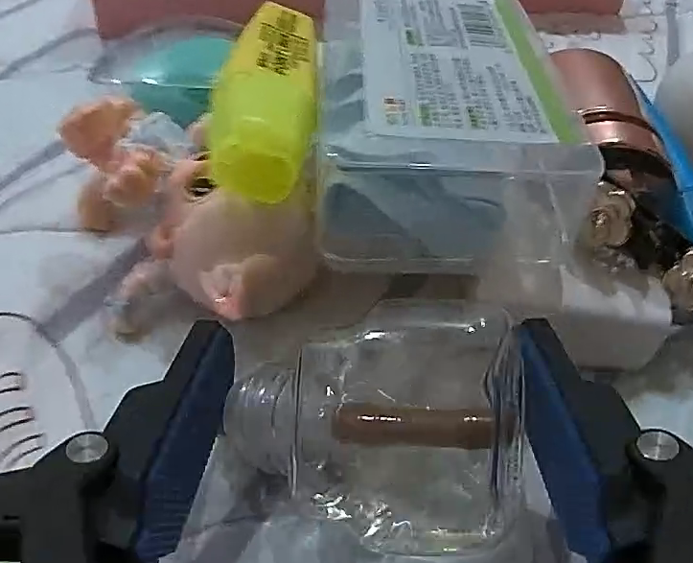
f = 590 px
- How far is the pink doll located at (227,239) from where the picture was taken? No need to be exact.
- 13 cm or so.
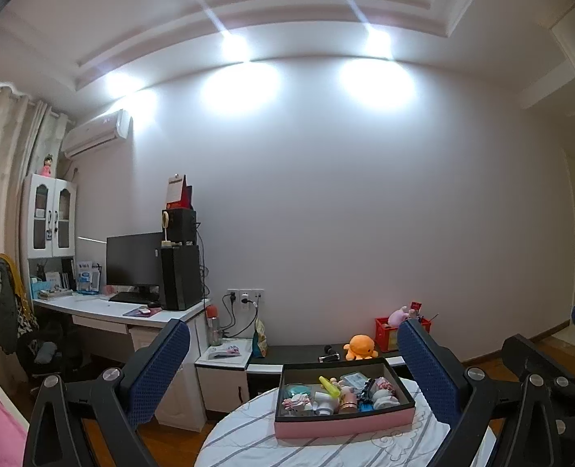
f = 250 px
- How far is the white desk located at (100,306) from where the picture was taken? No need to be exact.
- 125 cm or so.
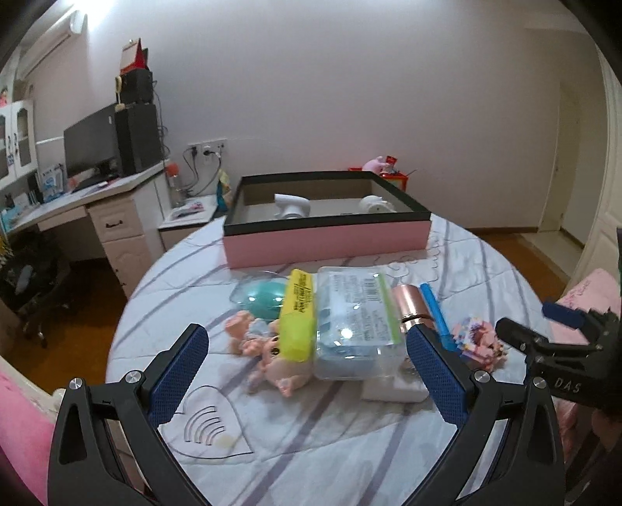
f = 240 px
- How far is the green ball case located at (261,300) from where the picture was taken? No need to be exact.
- 20 cm or so.
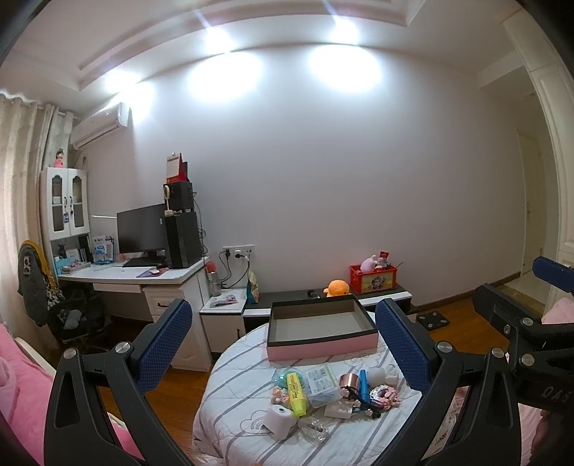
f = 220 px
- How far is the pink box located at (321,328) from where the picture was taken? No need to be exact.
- 61 cm or so.
